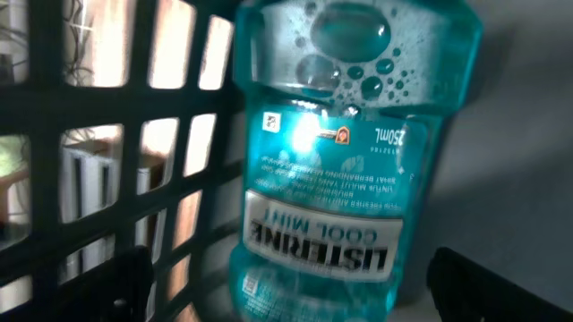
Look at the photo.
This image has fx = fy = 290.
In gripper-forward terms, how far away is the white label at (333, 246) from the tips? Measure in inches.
0.3 in.
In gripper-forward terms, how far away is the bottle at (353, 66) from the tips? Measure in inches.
0.7 in.
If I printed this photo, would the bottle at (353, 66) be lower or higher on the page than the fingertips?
Higher.
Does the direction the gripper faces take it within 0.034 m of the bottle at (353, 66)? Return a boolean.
False
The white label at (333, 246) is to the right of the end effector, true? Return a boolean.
True
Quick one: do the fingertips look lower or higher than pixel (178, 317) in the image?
Higher.
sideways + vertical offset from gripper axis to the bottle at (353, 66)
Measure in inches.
Right by 0.8 in; up by 2.4 in.
